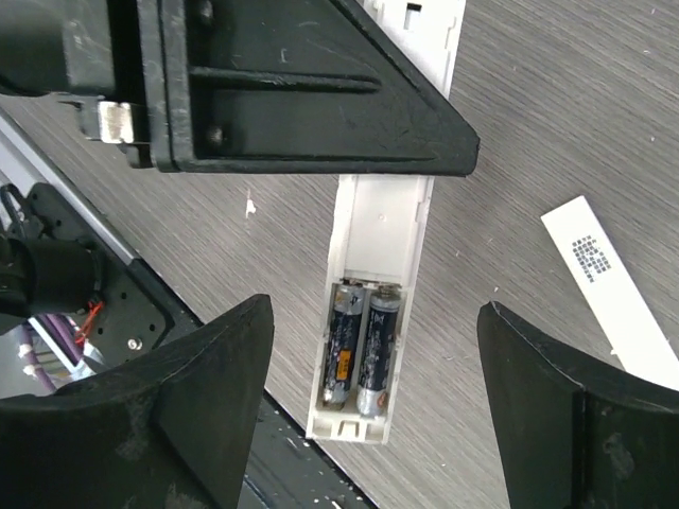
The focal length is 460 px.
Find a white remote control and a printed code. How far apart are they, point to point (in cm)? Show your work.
White remote control: at (382, 228), depth: about 14.3 cm
Printed code: at (591, 257), depth: about 28.3 cm
Offset in the image plane: about 12.9 cm
Depth offset = 28.3 - 14.3 = 14.0 cm
Total distance = sqrt(offset in the image plane^2 + depth offset^2) = sqrt(12.9^2 + 14.0^2) = 19.0 cm
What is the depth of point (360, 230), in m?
0.142
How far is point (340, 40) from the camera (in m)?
0.122
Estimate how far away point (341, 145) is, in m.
0.129
